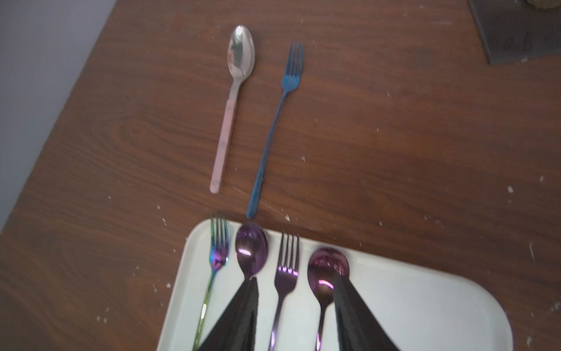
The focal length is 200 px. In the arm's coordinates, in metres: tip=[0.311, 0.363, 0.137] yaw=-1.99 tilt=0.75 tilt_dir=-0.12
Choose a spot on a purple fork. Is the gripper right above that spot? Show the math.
Purple fork: pixel (287, 269)
Going straight down, the gripper lands at: (314, 260)
Gap right in the picture ~ -0.031 m
Gap up in the picture ~ -0.013 m
Picture right, in the arm's axes = (cos(yaw), sin(yaw)) = (cos(-1.99), sin(-1.99)) = (-0.407, -0.913)
Picture up, in the arm's axes = (-sin(yaw), cos(yaw)) = (0.913, -0.407)
Move = gap right * picture right + gap up * picture up = -0.031 * (-0.407, -0.913) + (-0.013) * (0.913, -0.407) = (0.001, 0.034) m
New position = tip + move = (0.311, 0.363) + (0.001, 0.034) = (0.312, 0.397) m
Length of the move = sqrt(0.001**2 + 0.034**2) = 0.034 m
Lined up (within 0.02 m)? 0.034 >= 0.02, so no
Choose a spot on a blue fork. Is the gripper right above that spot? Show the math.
Blue fork: pixel (293, 73)
Going straight down, the gripper lands at: (314, 260)
Gap right in the picture ~ -0.024 m
Gap up in the picture ~ 0.208 m
Picture right, in the arm's axes = (cos(yaw), sin(yaw)) = (cos(-1.99), sin(-1.99)) = (-0.407, -0.913)
Picture up, in the arm's axes = (-sin(yaw), cos(yaw)) = (0.913, -0.407)
Move = gap right * picture right + gap up * picture up = -0.024 * (-0.407, -0.913) + 0.208 * (0.913, -0.407) = (0.200, -0.063) m
New position = tip + move = (0.311, 0.363) + (0.200, -0.063) = (0.511, 0.300) m
Length of the move = sqrt(0.200**2 + (-0.063)**2) = 0.210 m
Lined up (within 0.02 m)? 0.210 >= 0.02, so no
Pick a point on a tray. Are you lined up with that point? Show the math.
Tray: pixel (435, 312)
Going straight down, the gripper lands at: (314, 260)
Gap right in the picture ~ 0.101 m
Gap up in the picture ~ -0.040 m
Picture right, in the arm's axes = (cos(yaw), sin(yaw)) = (cos(-1.99), sin(-1.99)) = (-0.407, -0.913)
Picture up, in the arm's axes = (-sin(yaw), cos(yaw)) = (0.913, -0.407)
Move = gap right * picture right + gap up * picture up = 0.101 * (-0.407, -0.913) + (-0.040) * (0.913, -0.407) = (-0.078, -0.076) m
New position = tip + move = (0.311, 0.363) + (-0.078, -0.076) = (0.233, 0.287) m
Length of the move = sqrt((-0.078)**2 + (-0.076)**2) = 0.109 m
Lined up (within 0.02 m)? 0.109 >= 0.02, so no
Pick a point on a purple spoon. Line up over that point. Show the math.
Purple spoon: pixel (252, 245)
Going straight down, the gripper lands at: (314, 260)
Gap right in the picture ~ -0.065 m
Gap up in the picture ~ 0.010 m
Picture right, in the arm's axes = (cos(yaw), sin(yaw)) = (cos(-1.99), sin(-1.99)) = (-0.407, -0.913)
Picture up, in the arm's axes = (-sin(yaw), cos(yaw)) = (0.913, -0.407)
Move = gap right * picture right + gap up * picture up = -0.065 * (-0.407, -0.913) + 0.010 * (0.913, -0.407) = (0.036, 0.055) m
New position = tip + move = (0.311, 0.363) + (0.036, 0.055) = (0.347, 0.418) m
Length of the move = sqrt(0.036**2 + 0.055**2) = 0.066 m
Lined up before moving (within 0.02 m)? 0.066 >= 0.02, so no
